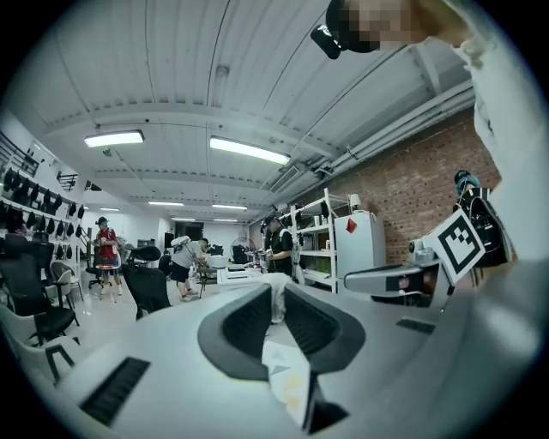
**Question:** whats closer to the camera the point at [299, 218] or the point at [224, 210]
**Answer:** the point at [299, 218]

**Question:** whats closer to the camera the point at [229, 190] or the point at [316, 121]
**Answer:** the point at [316, 121]

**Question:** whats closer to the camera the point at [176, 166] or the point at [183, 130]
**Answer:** the point at [183, 130]

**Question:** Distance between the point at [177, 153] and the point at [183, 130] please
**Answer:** 0.69m

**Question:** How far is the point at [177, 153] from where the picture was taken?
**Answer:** 2.04m

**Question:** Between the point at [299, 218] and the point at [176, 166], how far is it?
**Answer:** 2.99m

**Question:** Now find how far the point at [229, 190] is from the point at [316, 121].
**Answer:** 3.15m

